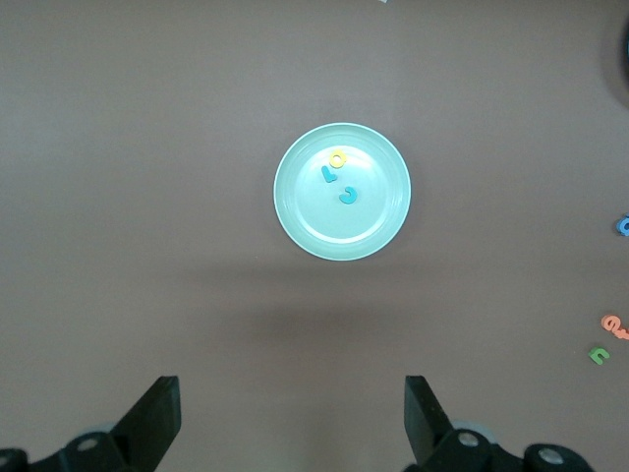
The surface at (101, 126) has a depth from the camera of 56 cm.
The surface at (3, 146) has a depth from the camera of 56 cm.
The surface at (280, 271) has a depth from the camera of 59 cm.
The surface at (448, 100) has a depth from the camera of 55 cm.
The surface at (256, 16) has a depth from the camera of 54 cm.
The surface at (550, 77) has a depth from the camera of 55 cm.
